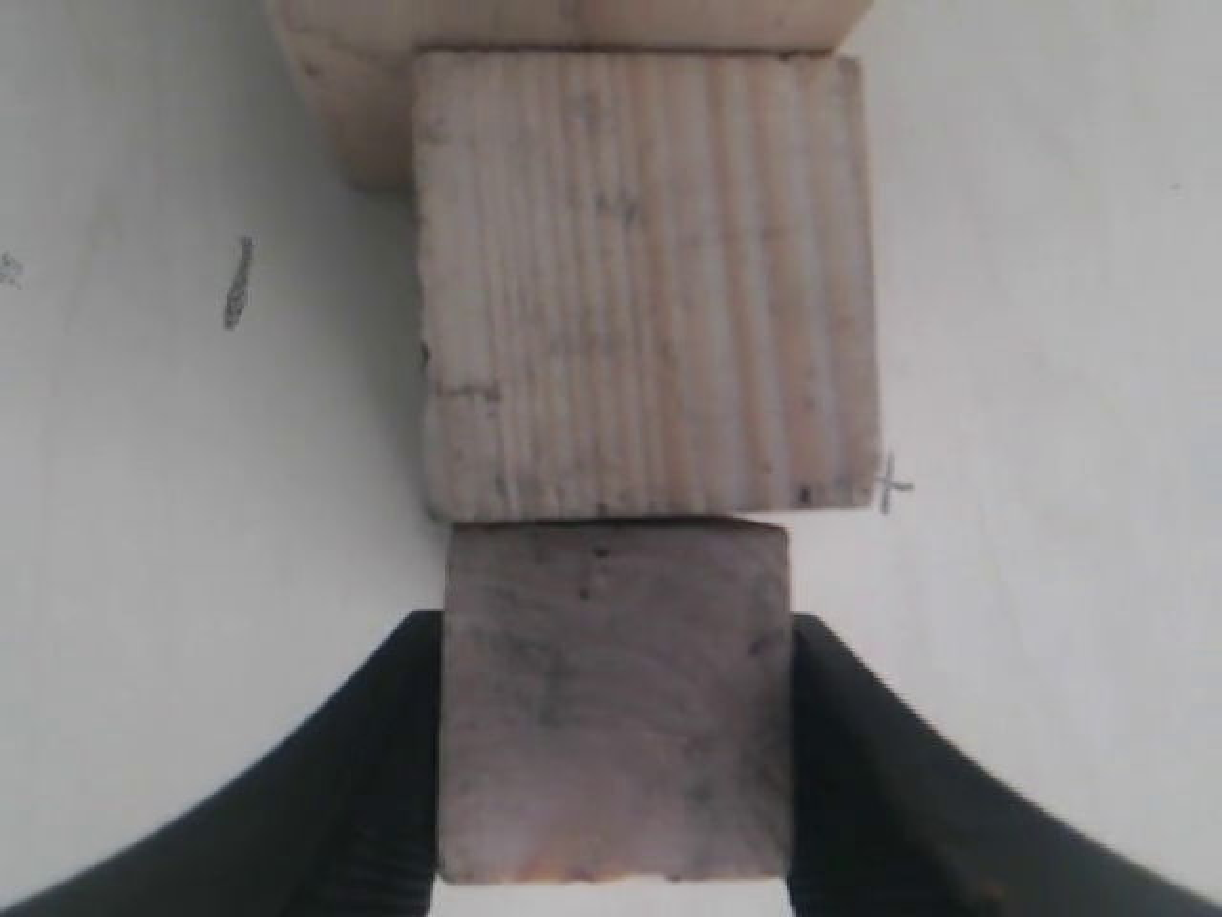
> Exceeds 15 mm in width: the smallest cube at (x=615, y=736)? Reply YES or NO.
YES
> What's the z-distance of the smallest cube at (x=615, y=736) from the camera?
That's 90 mm.
